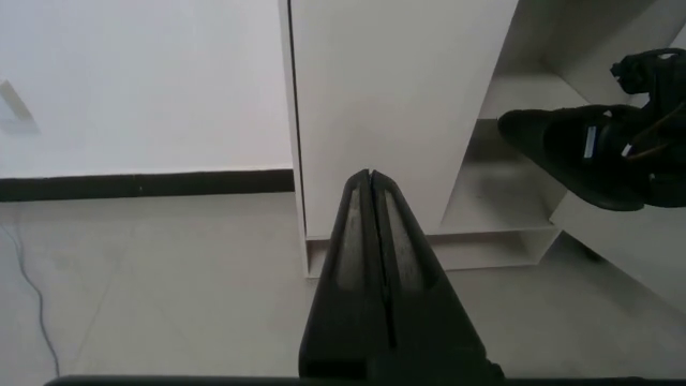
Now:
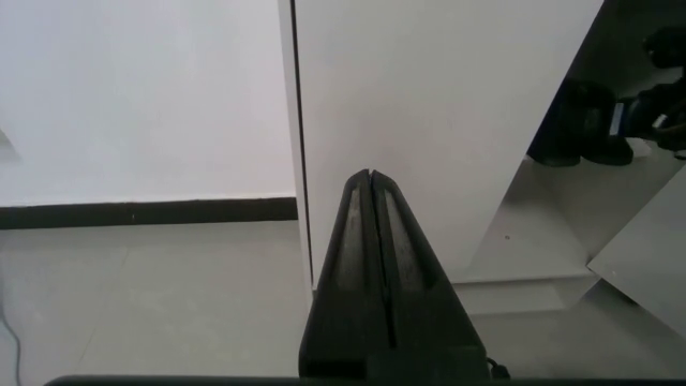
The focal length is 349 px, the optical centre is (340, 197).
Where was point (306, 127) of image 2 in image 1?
[300, 78]
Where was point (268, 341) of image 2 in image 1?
[268, 292]
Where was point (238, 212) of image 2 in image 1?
[238, 184]
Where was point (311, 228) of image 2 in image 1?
[305, 174]
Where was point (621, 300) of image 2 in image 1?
[581, 254]
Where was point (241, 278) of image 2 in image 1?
[242, 240]
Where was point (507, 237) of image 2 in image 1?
[478, 195]
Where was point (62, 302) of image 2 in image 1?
[79, 265]
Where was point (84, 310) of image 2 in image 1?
[99, 271]
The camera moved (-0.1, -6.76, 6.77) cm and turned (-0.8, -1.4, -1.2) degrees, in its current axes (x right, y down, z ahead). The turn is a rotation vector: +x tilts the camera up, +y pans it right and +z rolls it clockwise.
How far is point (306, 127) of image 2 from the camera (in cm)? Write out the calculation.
Same point in image 1: (300, 78)
Lens distortion: small
With the camera's turn undone = (300, 78) rotated by (0.8, 1.4, 1.2) degrees = (311, 72)
Disparity in y = 72 − 127 = -55 px
Pixels from centre = 72 − 197 = -125 px
Depth = (focal length × move down − pixels from centre × move ahead) ÷ disparity = (349 × (-6.76) − (-125) × 6.77) ÷ (-55) = (-2359.24 − (-846.25)) ÷ (-55) = -1512.99 ÷ (-55) = 27.5 cm
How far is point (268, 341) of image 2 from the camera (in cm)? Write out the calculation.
Same point in image 1: (268, 292)
Lens distortion: small
With the camera's turn undone = (268, 292) rotated by (0.8, 1.4, 1.2) degrees = (275, 285)
Disparity in y = 285 − 341 = -56 px
Pixels from centre = 285 − 197 = 88 px
Depth = (focal length × move down − pixels from centre × move ahead) ÷ disparity = (349 × (-6.76) − 88 × 6.77) ÷ (-56) = (-2359.24 − 595.76) ÷ (-56) = -2955 ÷ (-56) = 52.8 cm
